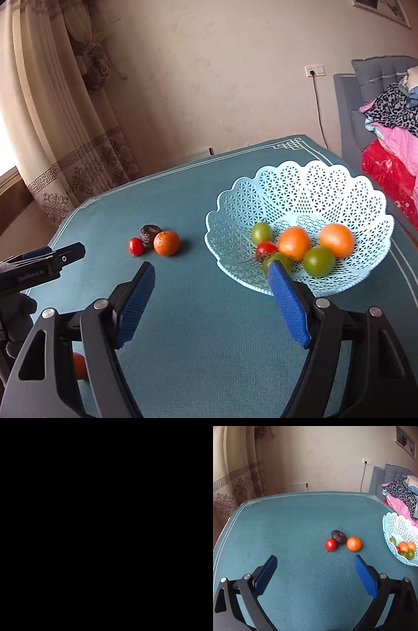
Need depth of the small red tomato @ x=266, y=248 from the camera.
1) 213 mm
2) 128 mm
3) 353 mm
1
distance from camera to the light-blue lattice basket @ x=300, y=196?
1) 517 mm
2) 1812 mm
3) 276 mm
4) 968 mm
3
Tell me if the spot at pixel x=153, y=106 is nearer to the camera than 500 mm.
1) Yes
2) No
2
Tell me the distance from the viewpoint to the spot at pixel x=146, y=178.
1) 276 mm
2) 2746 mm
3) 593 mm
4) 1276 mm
3
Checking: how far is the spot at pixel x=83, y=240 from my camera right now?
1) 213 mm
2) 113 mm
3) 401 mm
3
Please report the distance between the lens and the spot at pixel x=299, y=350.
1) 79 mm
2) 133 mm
2
